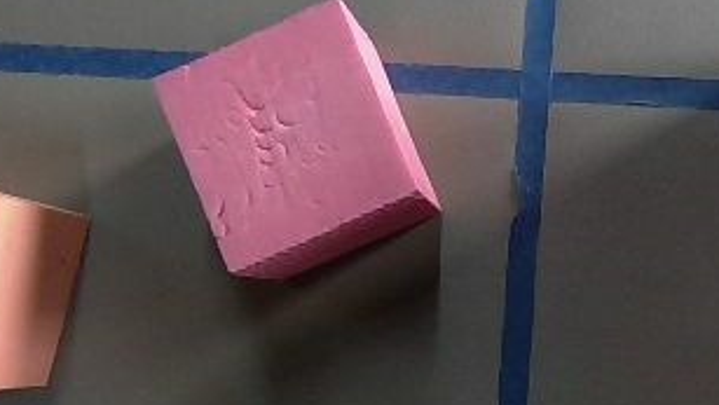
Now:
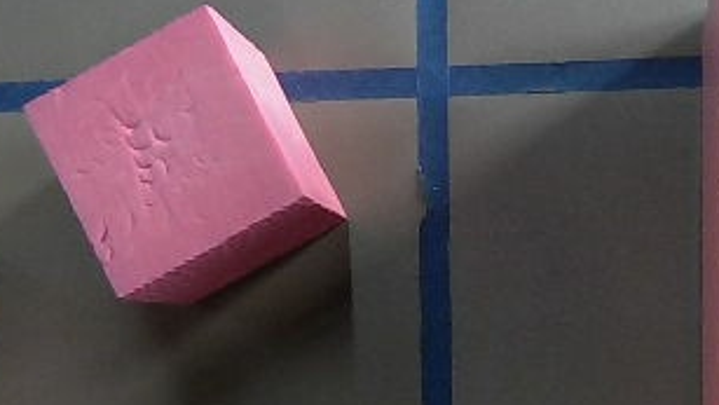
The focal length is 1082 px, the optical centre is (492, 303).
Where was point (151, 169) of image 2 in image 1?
[271, 151]
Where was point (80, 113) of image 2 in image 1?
[207, 91]
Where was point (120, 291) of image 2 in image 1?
[232, 266]
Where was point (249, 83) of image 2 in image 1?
[372, 77]
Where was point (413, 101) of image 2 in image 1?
[514, 102]
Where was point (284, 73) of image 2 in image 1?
[391, 64]
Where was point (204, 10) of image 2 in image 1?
[336, 3]
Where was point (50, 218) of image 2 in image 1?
[152, 185]
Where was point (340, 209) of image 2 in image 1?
[436, 201]
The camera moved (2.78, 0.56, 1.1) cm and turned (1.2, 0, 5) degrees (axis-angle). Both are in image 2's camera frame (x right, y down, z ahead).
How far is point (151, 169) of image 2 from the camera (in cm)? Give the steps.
Match in image 1: (271, 151)
Lens distortion: small
Without the rotation = (271, 151) rotated by (-1.2, 0, -5) degrees = (260, 194)
Disparity in x = 260 - 151 = 109 px
Pixels from centre = 260 - 492 = -232 px
Depth = (focal length * move right - pixels from centre * move ahead) / disparity = (1082 * 2.78 - (-232) * 1.1) / 109 = (3007.96 - (-255.2)) / 109 = 3263.16 / 109 = 29.9 cm
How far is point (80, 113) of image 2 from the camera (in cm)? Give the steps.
Match in image 1: (207, 91)
Lens distortion: small
Without the rotation = (207, 91) rotated by (-1.2, 0, -5) degrees = (192, 140)
Disparity in x = 192 - 80 = 112 px
Pixels from centre = 192 - 492 = -300 px
Depth = (focal length * move right - pixels from centre * move ahead) / disparity = (1082 * 2.78 - (-300) * 1.1) / 112 = (3007.96 - (-330)) / 112 = 3337.96 / 112 = 29.8 cm
